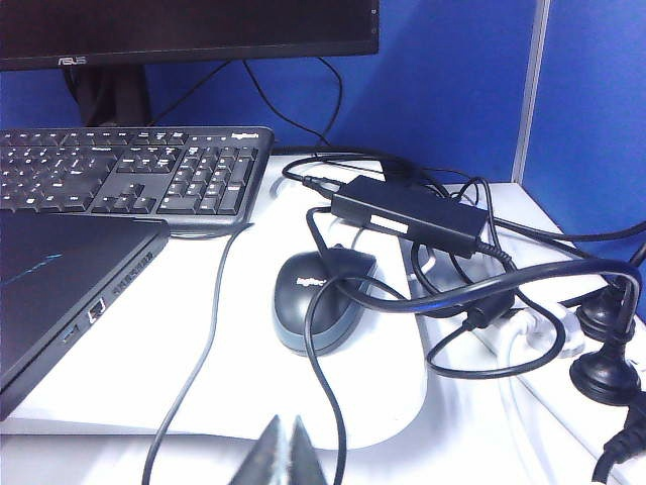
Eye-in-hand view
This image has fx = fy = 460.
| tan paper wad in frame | nope |
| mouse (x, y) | 318,299 |
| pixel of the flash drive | not in frame |
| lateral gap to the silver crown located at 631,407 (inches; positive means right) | not visible |
